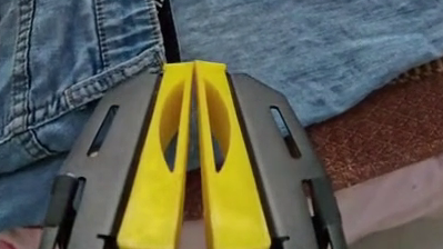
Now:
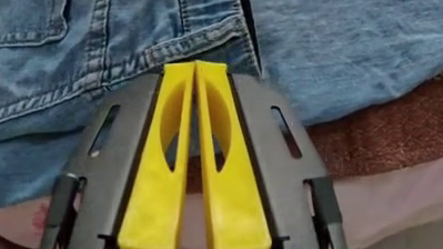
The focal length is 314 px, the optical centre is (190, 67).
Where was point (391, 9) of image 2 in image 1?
[334, 13]
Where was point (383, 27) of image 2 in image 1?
[325, 34]
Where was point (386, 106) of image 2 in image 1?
[330, 122]
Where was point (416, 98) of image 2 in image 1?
[366, 108]
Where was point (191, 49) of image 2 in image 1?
[108, 86]
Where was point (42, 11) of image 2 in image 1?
out of view
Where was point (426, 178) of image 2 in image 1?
[384, 192]
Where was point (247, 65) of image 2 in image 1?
hidden
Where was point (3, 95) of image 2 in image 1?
out of view
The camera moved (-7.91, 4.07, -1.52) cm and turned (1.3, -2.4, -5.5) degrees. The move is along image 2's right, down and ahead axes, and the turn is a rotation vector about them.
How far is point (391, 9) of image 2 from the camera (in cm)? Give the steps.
In image 1: (334, 13)
Lens distortion: too large to triangulate
Depth ≈ 39.2 cm
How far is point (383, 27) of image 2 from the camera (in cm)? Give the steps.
In image 1: (325, 34)
Lens distortion: too large to triangulate
Depth ≈ 38.4 cm
